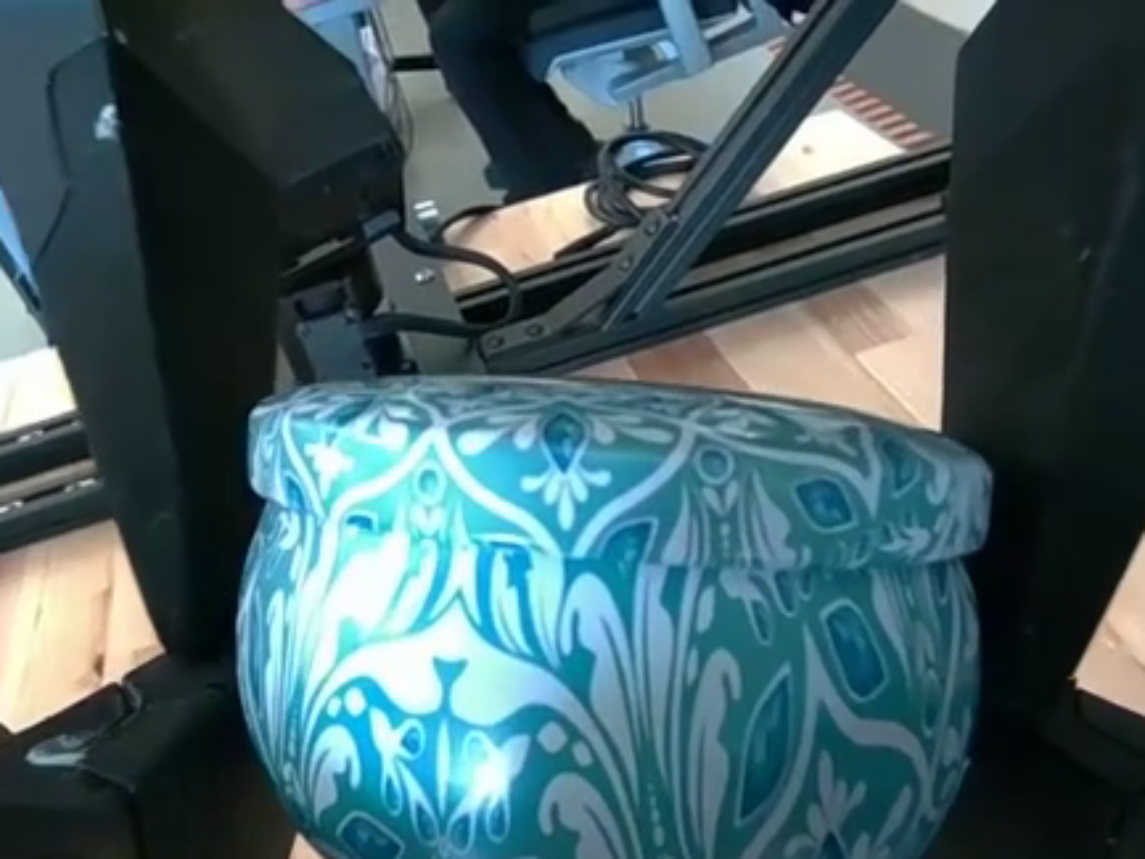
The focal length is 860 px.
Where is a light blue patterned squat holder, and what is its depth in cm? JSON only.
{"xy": [609, 625], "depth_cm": 5.9}
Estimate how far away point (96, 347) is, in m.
0.077
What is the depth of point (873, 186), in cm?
51.3
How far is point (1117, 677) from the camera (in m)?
0.303
